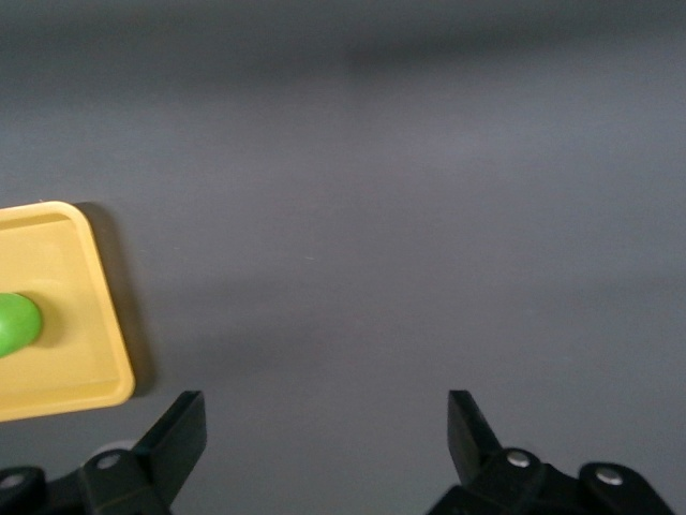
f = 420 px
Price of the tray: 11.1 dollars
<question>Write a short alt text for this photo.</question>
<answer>A yellow tray with a rounded green object on it sits at the left of a plain grey surface, with black gripper fingers at the bottom.</answer>
<question>how far is the point located at (17,325) from the tray located at (65,392) in real life
In meters, please.</question>
<answer>approximately 0.120 m</answer>
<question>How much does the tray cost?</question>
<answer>11.1 dollars</answer>
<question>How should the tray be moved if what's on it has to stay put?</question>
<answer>Keep it level and move slowly</answer>
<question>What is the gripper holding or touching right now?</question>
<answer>The gripper's fingers are open and nothing is held between them.</answer>
